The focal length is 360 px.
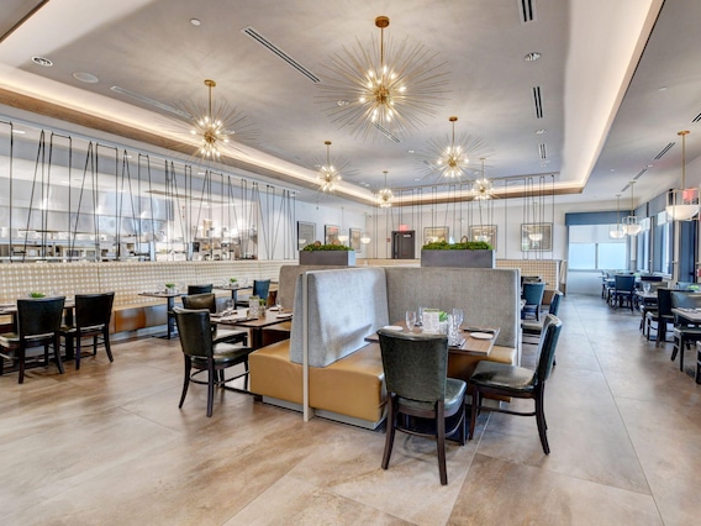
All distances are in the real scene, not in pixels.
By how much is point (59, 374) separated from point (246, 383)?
2513 millimetres

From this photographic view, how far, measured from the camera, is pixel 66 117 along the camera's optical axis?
558cm

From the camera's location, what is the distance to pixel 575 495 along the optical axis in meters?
2.21

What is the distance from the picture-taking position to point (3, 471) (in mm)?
2584

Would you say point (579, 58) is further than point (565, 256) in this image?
No

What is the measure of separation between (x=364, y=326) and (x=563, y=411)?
2.09 m

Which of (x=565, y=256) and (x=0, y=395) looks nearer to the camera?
(x=0, y=395)

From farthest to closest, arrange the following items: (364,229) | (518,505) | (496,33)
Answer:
1. (364,229)
2. (496,33)
3. (518,505)

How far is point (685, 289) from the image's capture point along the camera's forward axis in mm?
6303

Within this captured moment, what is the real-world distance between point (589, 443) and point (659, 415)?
1.10 meters

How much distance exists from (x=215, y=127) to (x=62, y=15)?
6.74ft

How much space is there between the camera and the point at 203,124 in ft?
17.8

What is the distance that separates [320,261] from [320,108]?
2391 millimetres

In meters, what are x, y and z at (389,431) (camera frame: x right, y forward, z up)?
(0.27, 2.50, -1.16)

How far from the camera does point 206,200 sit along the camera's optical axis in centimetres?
1083

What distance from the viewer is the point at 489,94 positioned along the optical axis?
5.08 m

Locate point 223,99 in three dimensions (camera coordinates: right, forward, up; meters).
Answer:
(-1.84, 5.39, 2.40)

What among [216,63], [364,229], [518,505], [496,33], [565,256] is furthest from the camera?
[364,229]

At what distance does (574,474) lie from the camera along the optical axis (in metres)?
2.43

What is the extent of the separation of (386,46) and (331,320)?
10.1 feet

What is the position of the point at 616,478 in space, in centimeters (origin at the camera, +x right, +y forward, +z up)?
(178, 237, -144)

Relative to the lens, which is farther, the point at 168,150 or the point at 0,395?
the point at 168,150

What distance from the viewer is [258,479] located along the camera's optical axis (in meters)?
2.44
